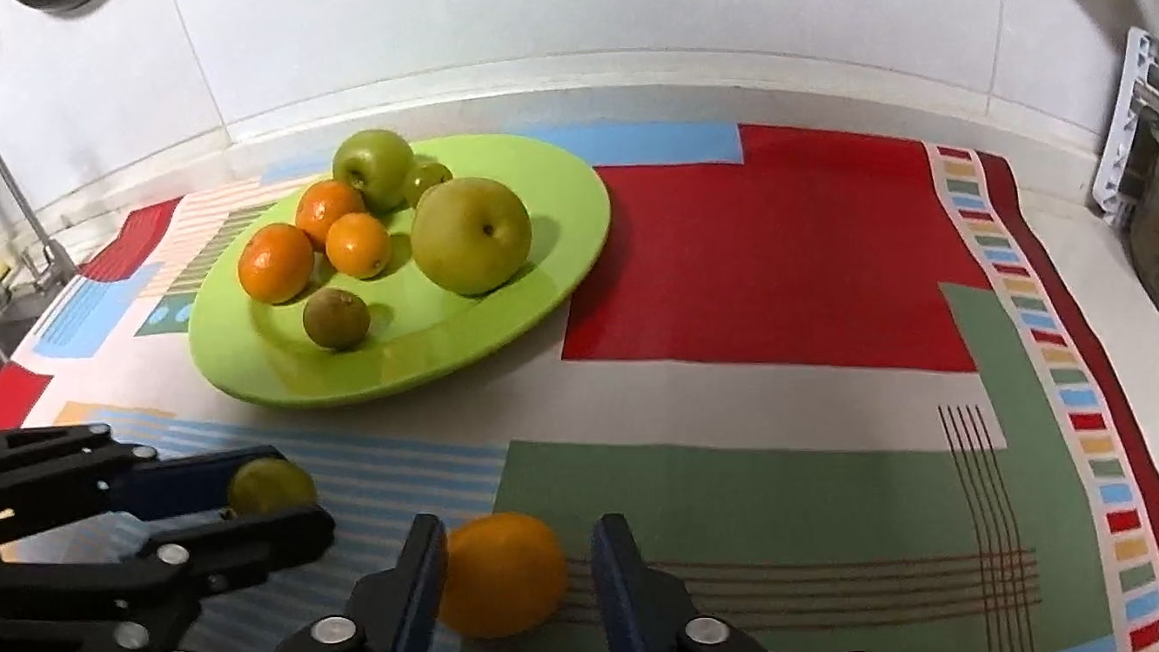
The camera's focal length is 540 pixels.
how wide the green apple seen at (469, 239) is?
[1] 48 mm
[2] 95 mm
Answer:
[1]
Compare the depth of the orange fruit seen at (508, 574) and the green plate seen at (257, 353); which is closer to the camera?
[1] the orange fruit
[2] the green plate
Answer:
[1]
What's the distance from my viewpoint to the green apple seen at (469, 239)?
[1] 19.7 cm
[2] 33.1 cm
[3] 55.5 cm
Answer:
[1]
